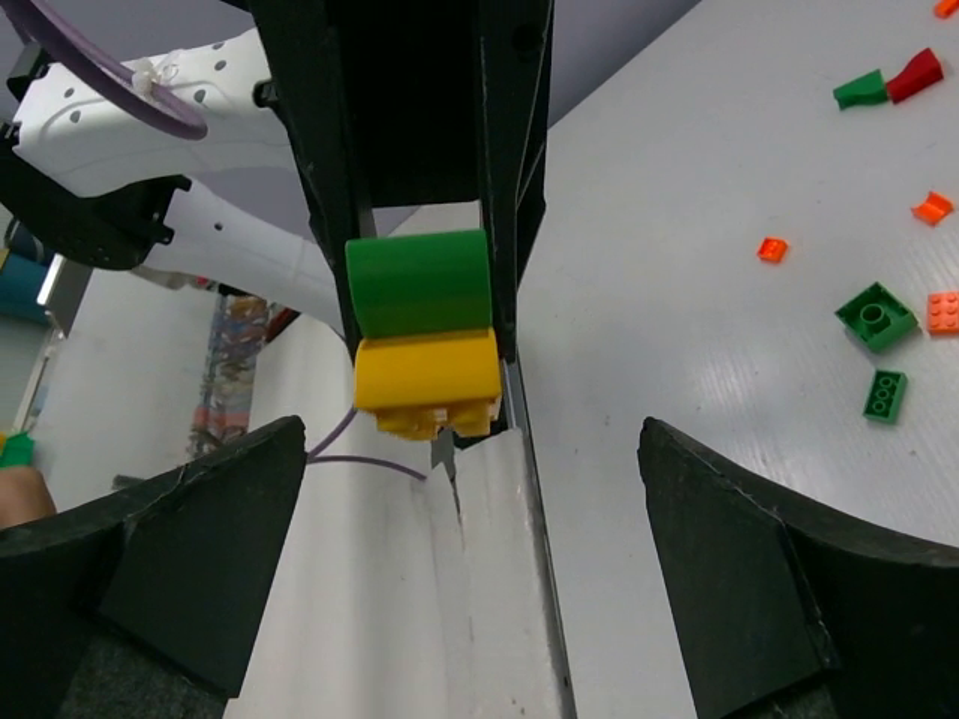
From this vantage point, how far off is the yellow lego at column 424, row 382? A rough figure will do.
Approx. 13 centimeters.
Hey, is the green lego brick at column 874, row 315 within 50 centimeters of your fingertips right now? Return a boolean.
True
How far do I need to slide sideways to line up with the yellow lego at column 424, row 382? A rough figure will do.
1 centimeter to the left.
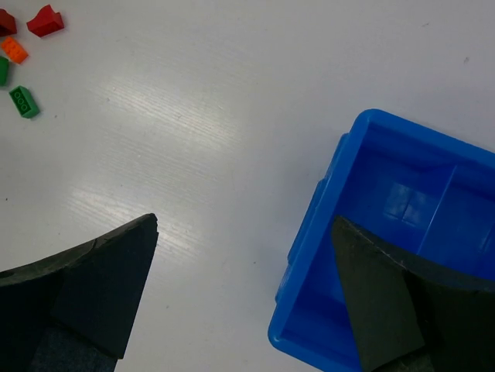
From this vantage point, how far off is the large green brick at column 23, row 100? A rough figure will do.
Approx. 33 centimeters.
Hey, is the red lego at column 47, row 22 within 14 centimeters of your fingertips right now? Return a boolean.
False
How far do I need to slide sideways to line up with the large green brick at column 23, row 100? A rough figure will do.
25 centimeters to the left.
